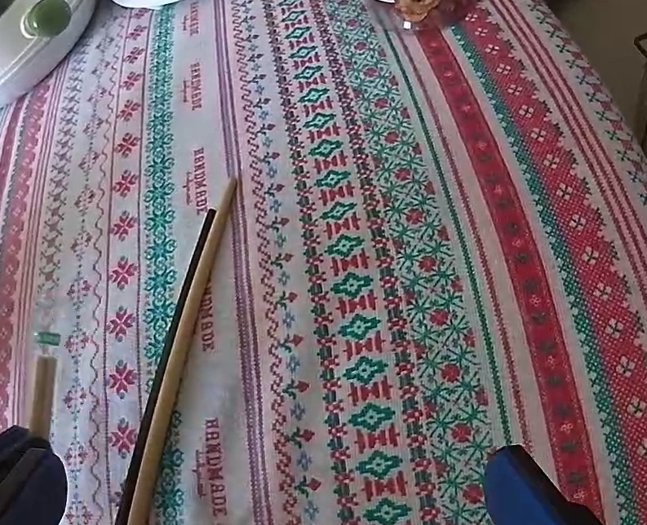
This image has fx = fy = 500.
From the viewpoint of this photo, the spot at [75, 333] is 23.7 centimeters away.
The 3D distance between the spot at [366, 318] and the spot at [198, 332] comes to 7.5 centimeters.
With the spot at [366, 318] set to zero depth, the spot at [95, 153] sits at 9.5 centimeters.
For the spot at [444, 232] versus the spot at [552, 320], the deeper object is the spot at [444, 232].
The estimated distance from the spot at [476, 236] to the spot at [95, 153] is 23.0 centimeters.
